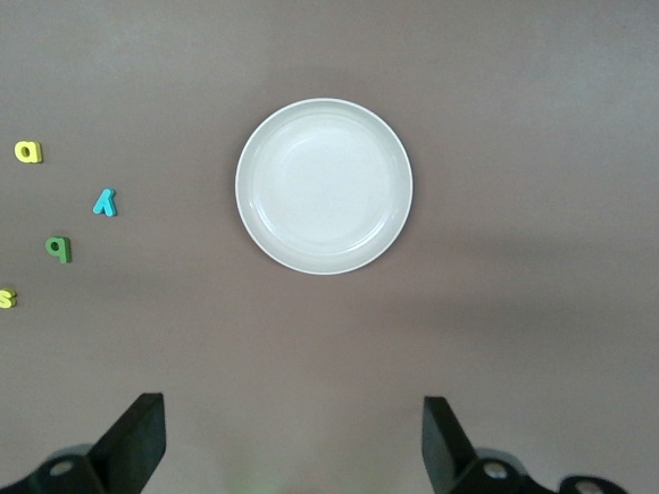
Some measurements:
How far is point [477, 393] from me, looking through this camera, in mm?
585 millimeters

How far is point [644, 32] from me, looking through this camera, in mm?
465 millimeters

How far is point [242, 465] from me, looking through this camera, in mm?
626 millimeters

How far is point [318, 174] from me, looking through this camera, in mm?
507 millimeters

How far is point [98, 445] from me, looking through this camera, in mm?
116 millimeters

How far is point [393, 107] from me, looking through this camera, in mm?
489 millimeters

